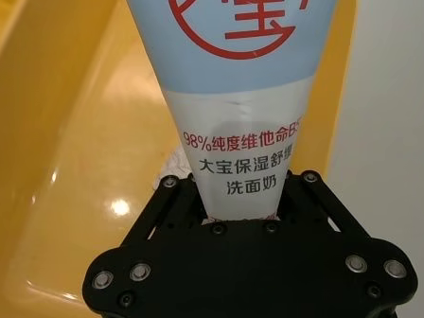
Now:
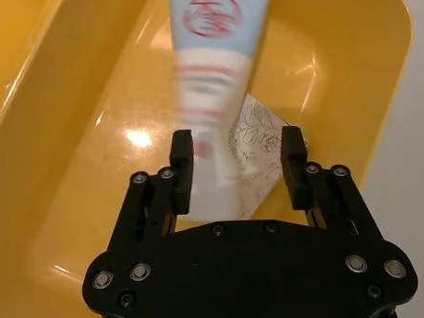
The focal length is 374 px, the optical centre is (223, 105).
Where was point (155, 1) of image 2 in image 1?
[119, 12]
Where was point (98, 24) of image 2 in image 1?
[66, 26]
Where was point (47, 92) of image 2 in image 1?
[19, 87]
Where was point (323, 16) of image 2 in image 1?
hidden
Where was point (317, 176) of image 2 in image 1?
on the gripper
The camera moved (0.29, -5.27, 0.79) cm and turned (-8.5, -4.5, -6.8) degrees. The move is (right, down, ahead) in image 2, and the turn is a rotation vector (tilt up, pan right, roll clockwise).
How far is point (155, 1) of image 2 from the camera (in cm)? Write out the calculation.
In image 1: (119, 12)
Lens distortion: small
With the camera's turn undone = (119, 12) rotated by (8.5, 4.5, 6.8) degrees = (161, -58)
Disparity in y = -58 - 1 = -59 px
Pixels from centre = -58 - 105 = -163 px
Depth = (focal length * move down - pixels from centre * move ahead) / disparity = (374 * (-5.27) - (-163) * 0.79) / (-59) = (-1970.98 - (-128.77)) / (-59) = -1842.21 / (-59) = 31.2 cm
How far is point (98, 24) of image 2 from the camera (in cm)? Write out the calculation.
In image 1: (66, 26)
Lens distortion: small
With the camera's turn undone = (66, 26) rotated by (8.5, 4.5, 6.8) degrees = (107, -48)
Disparity in y = -48 - 24 = -72 px
Pixels from centre = -48 - 105 = -153 px
Depth = (focal length * move down - pixels from centre * move ahead) / disparity = (374 * (-5.27) - (-153) * 0.79) / (-72) = (-1970.98 - (-120.87)) / (-72) = -1850.11 / (-72) = 25.7 cm
